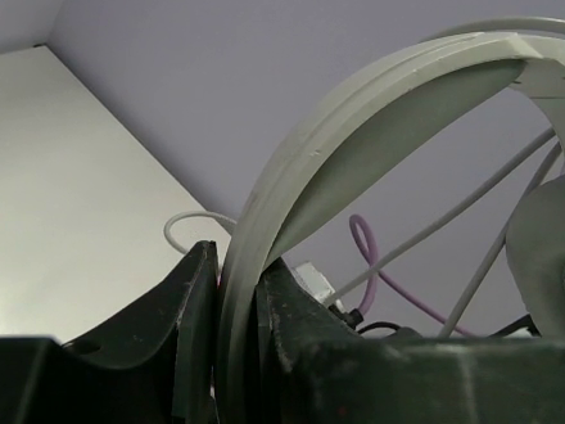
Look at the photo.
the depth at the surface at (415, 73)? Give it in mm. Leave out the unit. 116
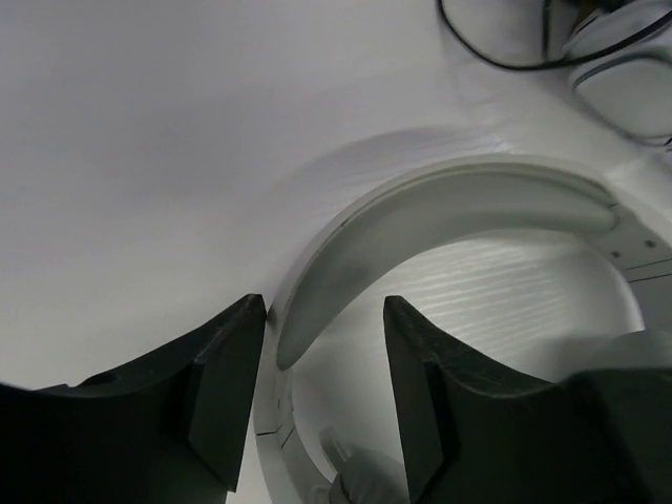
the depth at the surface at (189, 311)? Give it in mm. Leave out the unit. 186
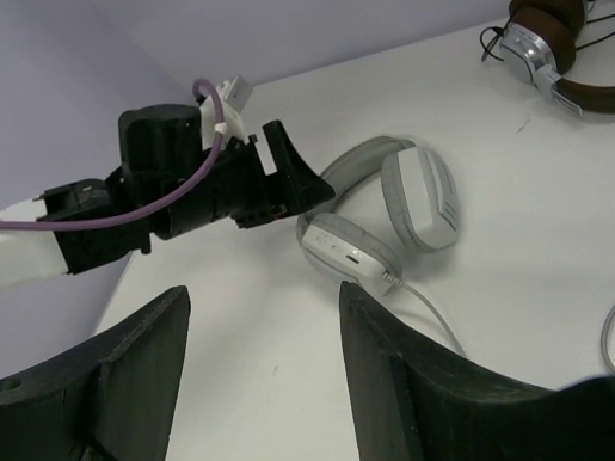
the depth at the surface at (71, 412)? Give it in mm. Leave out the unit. 63
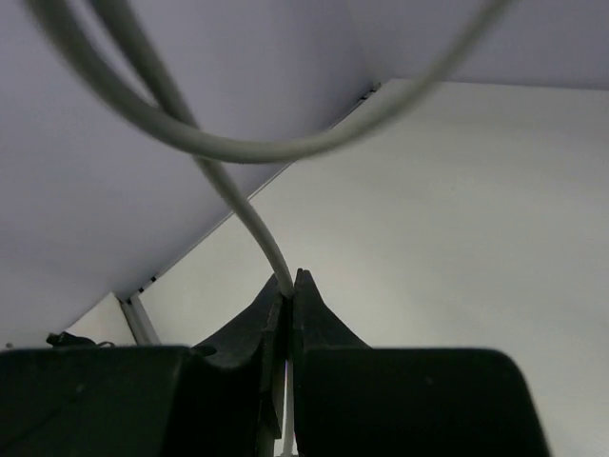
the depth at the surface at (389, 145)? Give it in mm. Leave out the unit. 656
